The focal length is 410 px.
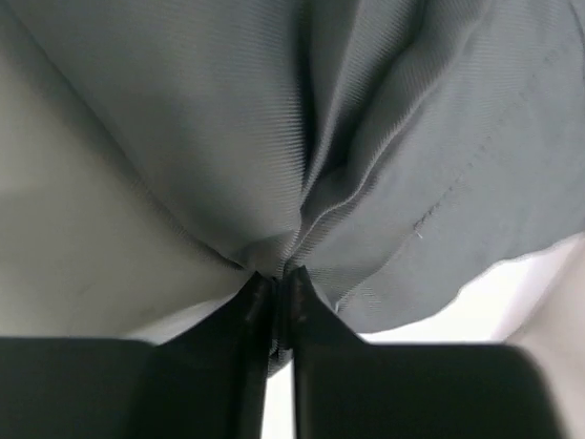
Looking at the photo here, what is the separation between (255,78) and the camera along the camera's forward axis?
4.07 inches

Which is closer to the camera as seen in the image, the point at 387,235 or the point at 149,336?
the point at 149,336

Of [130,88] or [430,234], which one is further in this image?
[430,234]

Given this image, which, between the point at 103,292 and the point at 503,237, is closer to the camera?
the point at 103,292

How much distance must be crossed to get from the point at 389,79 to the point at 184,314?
0.336 feet

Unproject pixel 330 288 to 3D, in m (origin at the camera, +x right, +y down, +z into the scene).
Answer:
(0.016, 0.030, 0.177)

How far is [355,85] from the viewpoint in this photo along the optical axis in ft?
0.43

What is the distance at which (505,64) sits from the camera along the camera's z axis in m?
0.18

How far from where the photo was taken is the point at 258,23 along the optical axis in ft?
0.32

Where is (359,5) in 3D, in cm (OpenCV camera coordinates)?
(1.8, -5.9, 11.2)

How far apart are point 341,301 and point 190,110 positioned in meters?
0.12

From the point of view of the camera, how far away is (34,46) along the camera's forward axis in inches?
2.91

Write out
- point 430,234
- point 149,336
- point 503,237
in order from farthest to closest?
point 503,237 → point 430,234 → point 149,336

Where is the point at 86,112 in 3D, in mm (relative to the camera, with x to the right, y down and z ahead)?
(-42, -22, 84)

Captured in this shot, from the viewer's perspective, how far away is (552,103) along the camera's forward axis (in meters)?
0.24

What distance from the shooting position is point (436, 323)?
33.2 cm

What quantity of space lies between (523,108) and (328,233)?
0.15 m

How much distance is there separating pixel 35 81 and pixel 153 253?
0.05 meters

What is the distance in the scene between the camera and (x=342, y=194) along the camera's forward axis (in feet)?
0.47

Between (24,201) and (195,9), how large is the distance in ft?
0.17

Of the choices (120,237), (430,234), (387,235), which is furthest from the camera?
(430,234)

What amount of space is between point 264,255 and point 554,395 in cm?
86.2

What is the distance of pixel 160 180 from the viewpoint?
0.10 meters
